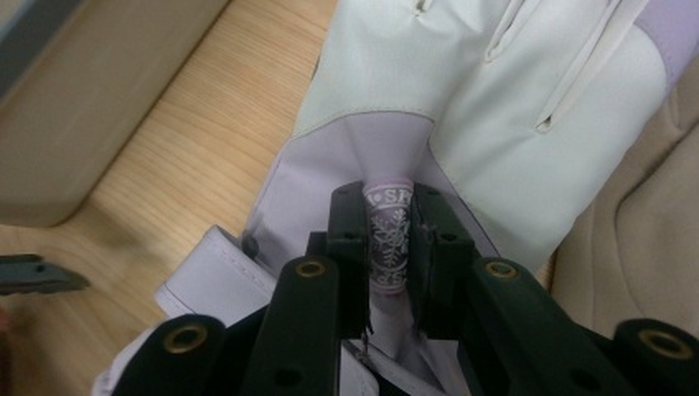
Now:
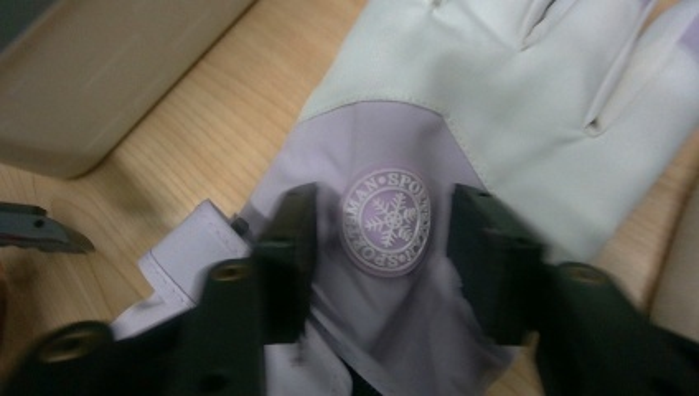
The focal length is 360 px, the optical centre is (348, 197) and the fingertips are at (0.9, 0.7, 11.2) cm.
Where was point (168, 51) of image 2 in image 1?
[129, 97]
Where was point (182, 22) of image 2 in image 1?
[137, 69]
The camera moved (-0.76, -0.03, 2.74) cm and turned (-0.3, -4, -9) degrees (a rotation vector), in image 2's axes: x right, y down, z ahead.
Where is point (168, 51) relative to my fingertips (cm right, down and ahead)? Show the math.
In image 1: (129, 97)
Lens distortion: small
Corrected for the turn = (129, 97) rotated by (0.3, 4, 9) degrees = (179, 69)
Parallax in y = 69 − 51 = 18 px
Pixels from centre = 69 − 197 = -128 px
Depth = (focal length × move down − pixels from centre × move ahead) ÷ parallax = (360 × (-0.03) − (-128) × 2.74) ÷ 18 = (-10.8 − (-350.72)) ÷ 18 = 339.92 ÷ 18 = 18.9 cm
Right of the camera = (x − centre x) × depth ÷ focal length = (168 − 348) × 18.9 ÷ 360 = -9.4 cm
Down from the camera = (y − centre y) × depth ÷ focal length = (51 − 197) × 18.9 ÷ 360 = -7.7 cm
Offset = (right, down, depth) − fingertips = (-9.4, -7.7, 18.9) − (0.9, 0.7, 11.2) = (-10.3, -8.4, 7.7) cm
Is that point where the fingertips would close? no
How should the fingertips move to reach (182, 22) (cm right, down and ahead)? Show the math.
In image 1: (137, 69)
Lens distortion: small
Corrected for the turn = (137, 69) rotated by (0.3, 4, 9) degrees = (191, 43)
Parallax in y = 43 − 22 = 21 px
Pixels from centre = 43 − 197 = -154 px
Depth = (focal length × move down − pixels from centre × move ahead) ÷ parallax = (360 × (-0.03) − (-154) × 2.74) ÷ 21 = (-10.8 − (-421.96)) ÷ 21 = 411.16 ÷ 21 = 19.6 cm
Right of the camera ≈ -9.2 cm
Down from the camera ≈ -9.6 cm
Offset = (right, down, depth) − fingertips = (-9.2, -9.6, 19.6) − (0.9, 0.7, 11.2) = (-10.1, -10.3, 8.4) cm
Is that point where the fingertips would close? no
